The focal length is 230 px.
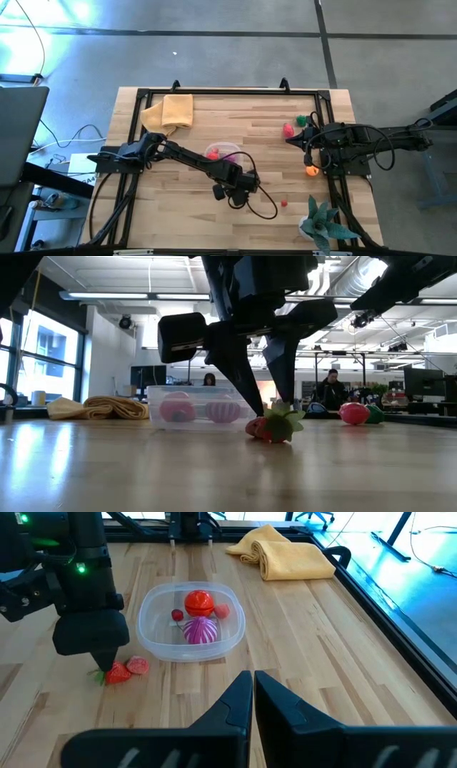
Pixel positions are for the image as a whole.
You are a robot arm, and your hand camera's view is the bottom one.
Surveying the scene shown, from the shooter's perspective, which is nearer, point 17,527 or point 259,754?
point 17,527

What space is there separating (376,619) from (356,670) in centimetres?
16.0

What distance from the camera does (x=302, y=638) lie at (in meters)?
0.43

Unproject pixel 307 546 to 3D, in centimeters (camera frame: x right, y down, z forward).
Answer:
(20.2, -26.0, 63.1)

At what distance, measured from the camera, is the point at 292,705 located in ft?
0.23

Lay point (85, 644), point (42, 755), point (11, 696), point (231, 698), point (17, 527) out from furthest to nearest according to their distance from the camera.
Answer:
point (11, 696) → point (42, 755) → point (85, 644) → point (17, 527) → point (231, 698)

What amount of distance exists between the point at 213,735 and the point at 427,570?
3.64 metres

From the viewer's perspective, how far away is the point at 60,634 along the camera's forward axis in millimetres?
219

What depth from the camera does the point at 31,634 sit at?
38.9cm

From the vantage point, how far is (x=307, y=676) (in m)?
0.37

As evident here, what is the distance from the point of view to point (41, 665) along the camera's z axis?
1.143 feet

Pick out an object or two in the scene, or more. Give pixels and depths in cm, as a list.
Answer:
- tupperware (191, 620): 39.9 cm

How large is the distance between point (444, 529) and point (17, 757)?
4982 mm

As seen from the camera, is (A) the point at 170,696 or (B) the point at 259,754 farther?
(A) the point at 170,696

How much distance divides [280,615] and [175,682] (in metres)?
0.25

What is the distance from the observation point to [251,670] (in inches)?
14.61

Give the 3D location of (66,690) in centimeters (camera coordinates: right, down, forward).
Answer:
(-23.4, 7.0, 32.3)

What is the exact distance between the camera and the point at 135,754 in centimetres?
3.6
